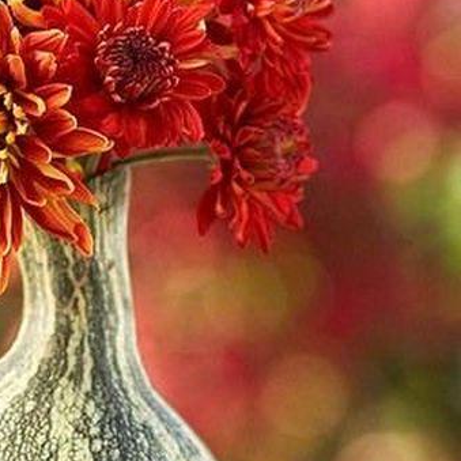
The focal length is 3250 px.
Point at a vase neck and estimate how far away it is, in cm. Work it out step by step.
Position in the image: (82, 278)
Opposite edges: (63, 340), (117, 169)
Span in the image = sqrt((117 - 63)**2 + (340 - 169)**2) = 179 px
Actual span ~ 6.7 cm
Distance = focal length * actual span / span in the image = 3250 * 6.7 / 179 = 121.6 cm
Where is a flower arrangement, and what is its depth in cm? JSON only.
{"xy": [41, 23], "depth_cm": 113.9}
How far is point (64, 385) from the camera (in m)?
1.20
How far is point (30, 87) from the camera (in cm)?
112.0
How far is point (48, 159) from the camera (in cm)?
111.1
